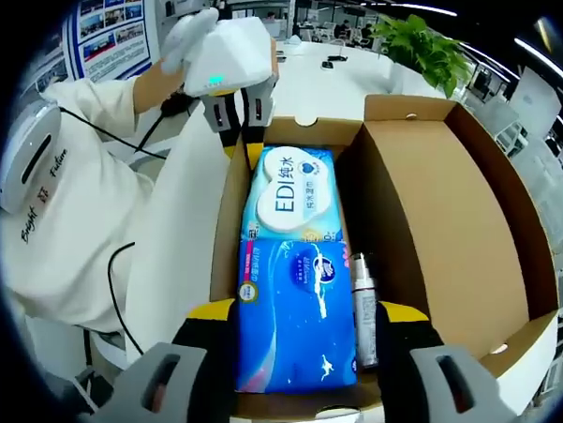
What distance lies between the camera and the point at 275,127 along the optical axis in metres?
0.23

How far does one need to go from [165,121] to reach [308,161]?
227.3cm

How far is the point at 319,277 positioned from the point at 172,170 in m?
0.30

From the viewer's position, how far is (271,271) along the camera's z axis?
0.507ft

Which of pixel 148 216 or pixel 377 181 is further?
pixel 148 216

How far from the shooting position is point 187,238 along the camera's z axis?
23.4 centimetres

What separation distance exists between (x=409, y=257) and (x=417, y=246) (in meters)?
0.01

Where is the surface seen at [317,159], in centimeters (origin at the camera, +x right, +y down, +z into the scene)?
(4.1, -6.0, 22.2)

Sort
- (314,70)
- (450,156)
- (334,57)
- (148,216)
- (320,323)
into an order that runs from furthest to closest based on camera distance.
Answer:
(334,57), (314,70), (148,216), (450,156), (320,323)

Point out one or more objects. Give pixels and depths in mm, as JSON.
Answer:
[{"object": "wipes pack", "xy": [289, 193], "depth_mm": 195}, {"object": "small bottle", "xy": [363, 306], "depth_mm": 160}, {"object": "blue tissue pack", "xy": [293, 315], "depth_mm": 135}, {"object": "shoe box", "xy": [435, 231], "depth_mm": 129}]

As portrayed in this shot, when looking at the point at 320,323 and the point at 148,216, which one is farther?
the point at 148,216

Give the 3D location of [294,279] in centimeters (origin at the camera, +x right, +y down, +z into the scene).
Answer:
(1.0, 5.4, 15.0)

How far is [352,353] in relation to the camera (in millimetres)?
120

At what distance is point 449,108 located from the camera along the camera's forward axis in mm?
172

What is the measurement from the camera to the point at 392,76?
1.577ft

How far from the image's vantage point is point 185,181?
0.944 feet

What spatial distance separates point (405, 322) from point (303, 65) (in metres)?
0.89

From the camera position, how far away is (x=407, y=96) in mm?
178
